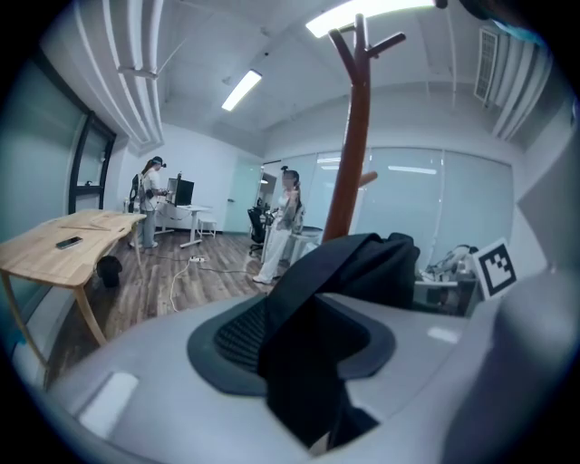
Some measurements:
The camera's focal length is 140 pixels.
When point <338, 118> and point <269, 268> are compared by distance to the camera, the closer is point <269, 268>.
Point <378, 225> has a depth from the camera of 1.85 m.
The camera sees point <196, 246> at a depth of 2.56 m.
